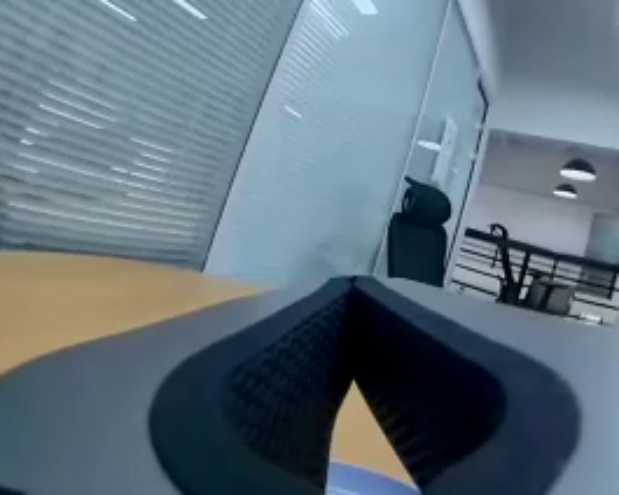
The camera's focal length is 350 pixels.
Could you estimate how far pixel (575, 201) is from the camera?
15.9 feet
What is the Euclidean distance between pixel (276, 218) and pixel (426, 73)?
4.0 feet
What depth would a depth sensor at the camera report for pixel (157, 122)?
2.3 feet
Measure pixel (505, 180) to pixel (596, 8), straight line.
10.9 feet
